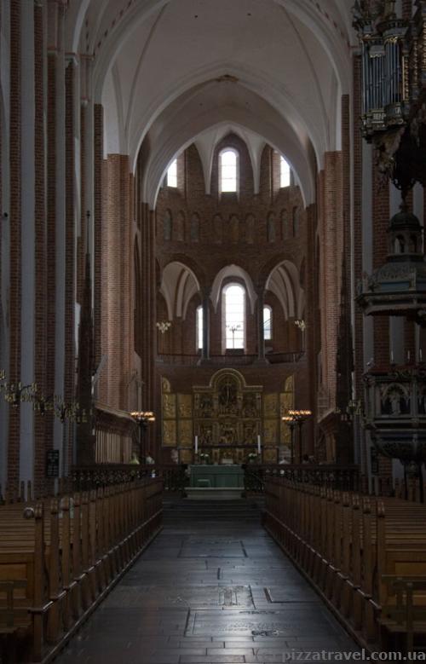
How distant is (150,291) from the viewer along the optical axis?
46281 mm

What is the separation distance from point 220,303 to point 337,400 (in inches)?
1120

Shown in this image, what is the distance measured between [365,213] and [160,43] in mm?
14454

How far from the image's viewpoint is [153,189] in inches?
1836

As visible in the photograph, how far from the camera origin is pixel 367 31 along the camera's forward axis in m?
13.6

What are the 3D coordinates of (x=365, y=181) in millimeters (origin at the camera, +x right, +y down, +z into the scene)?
(3820, -3767, 27422)

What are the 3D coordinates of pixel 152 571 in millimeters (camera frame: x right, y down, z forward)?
(-810, 3184, 14516)

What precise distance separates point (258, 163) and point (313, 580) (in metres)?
41.2

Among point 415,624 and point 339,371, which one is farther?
point 339,371

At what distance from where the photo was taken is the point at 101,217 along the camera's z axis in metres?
32.9

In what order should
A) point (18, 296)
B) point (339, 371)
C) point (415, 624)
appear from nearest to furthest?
point (415, 624) < point (18, 296) < point (339, 371)

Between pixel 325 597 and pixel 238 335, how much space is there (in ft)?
146

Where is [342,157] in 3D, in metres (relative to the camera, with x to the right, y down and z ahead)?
(3.82, -5.13, 32.06)

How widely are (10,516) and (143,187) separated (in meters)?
35.4

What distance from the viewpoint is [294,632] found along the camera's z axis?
9.47 metres

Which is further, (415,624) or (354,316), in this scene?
(354,316)

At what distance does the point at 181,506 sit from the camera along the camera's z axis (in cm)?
2814

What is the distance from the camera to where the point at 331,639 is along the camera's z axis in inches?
356

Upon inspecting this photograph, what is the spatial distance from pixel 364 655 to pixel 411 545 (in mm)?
997

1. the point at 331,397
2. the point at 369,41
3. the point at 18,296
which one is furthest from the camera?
the point at 331,397

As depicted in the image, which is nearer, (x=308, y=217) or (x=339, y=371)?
(x=339, y=371)

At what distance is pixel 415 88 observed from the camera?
12.6m

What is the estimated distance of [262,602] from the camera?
447 inches
